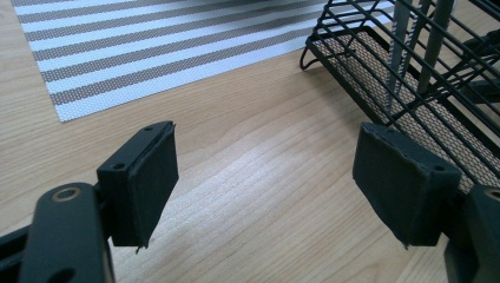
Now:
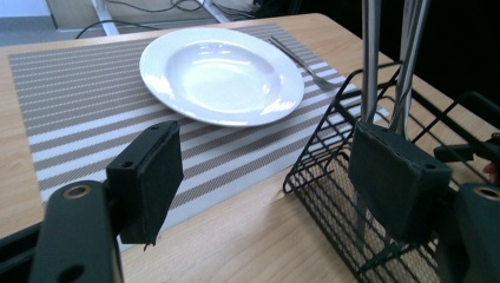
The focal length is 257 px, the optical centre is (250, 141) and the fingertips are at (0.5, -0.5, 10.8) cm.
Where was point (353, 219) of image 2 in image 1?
[378, 96]
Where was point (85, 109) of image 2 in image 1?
out of view
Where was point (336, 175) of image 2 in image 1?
[360, 54]
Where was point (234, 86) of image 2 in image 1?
out of view
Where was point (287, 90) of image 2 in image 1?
out of view
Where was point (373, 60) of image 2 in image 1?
out of view
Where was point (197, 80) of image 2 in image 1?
out of view
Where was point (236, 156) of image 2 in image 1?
[247, 32]
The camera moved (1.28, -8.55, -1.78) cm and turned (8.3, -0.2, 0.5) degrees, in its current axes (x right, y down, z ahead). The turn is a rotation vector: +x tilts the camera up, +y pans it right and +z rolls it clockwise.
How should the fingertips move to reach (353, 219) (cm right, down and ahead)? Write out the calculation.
Match in image 1: (378, 96)
Lens distortion: small
Corrected for the turn = (378, 96) rotated by (-8.3, 0.2, -0.5) degrees = (377, 133)
Disparity in y = 133 - 219 = -86 px
Pixels from centre = 133 - 141 = -8 px
Depth = (focal length · move down - pixels from centre · move ahead) / disparity = (257 · (-8.55) - (-8) · (-1.78)) / (-86) = (-2197.35 - 14.24) / (-86) = -2211.59 / (-86) = 25.7 cm
Right of the camera = (x - centre x) · depth / focal length = (353 - 250) · 25.7 / 257 = 10.3 cm
Down from the camera = (y - centre y) · depth / focal length = (219 - 141) · 25.7 / 257 = 7.8 cm
Offset = (right, down, depth) - fingertips = (10.3, 7.8, 25.7) - (0.5, -0.5, 10.8) = (9.8, 8.3, 14.9) cm
Between the fingers? no
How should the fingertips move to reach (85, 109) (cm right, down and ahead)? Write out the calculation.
Match in image 1: out of view, so can't triangulate
Depth by eye ≈ 28.3 cm
Right of the camera ≈ -18.3 cm
Down from the camera ≈ -3.6 cm
Offset = (right, down, depth) - fingertips = (-18.3, -3.6, 28.3) - (0.5, -0.5, 10.8) = (-18.8, -3.1, 17.5) cm
Between the fingers? no
